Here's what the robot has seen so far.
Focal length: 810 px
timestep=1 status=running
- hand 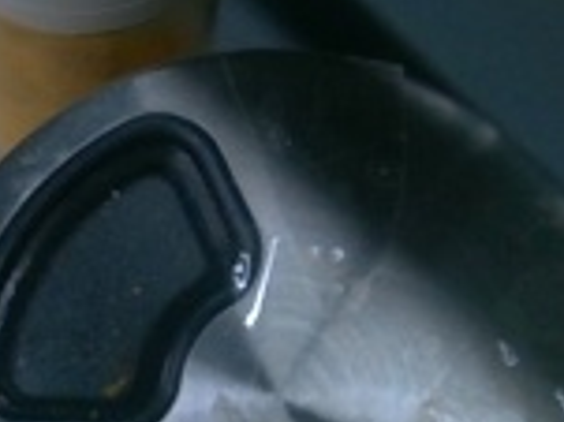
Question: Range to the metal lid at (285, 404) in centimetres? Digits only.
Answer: 6.8

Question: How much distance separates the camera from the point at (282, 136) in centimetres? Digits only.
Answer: 7.3

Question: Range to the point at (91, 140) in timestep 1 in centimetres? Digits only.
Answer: 7.1

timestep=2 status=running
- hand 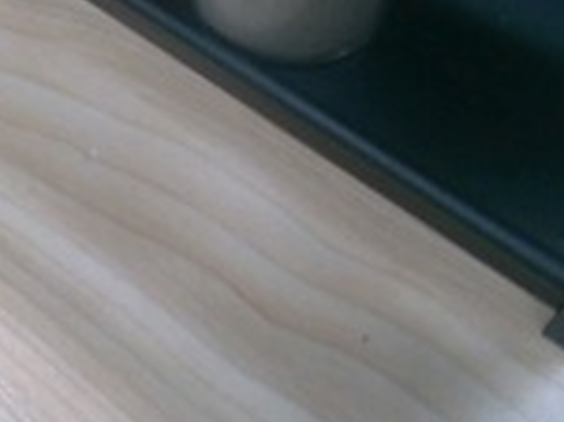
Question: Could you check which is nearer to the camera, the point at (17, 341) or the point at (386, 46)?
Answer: point at (17, 341)

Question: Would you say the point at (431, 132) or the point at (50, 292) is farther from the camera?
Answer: point at (431, 132)

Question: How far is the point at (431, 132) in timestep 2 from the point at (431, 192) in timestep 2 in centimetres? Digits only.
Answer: 2.1

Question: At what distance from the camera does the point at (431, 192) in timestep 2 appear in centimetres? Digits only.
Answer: 23.1

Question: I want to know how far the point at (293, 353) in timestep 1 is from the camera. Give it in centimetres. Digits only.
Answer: 6.9

